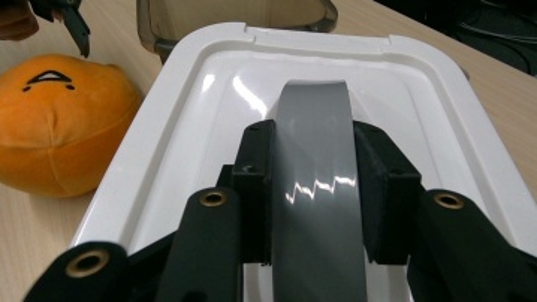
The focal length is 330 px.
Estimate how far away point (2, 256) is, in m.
0.25
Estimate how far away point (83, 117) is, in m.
0.24
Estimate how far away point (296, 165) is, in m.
0.09
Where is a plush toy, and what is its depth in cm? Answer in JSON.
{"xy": [50, 118], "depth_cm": 22.4}
